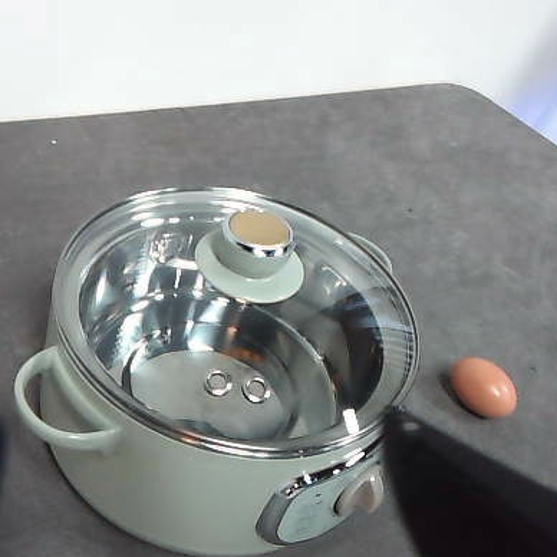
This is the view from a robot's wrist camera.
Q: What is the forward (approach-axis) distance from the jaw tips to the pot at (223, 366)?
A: around 14.7 inches
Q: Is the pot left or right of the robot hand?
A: right
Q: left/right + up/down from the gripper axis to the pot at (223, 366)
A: 0.9 inches right, 6.7 inches down
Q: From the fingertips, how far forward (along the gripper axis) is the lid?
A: around 15.1 inches
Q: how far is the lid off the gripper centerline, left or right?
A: 1.1 inches right
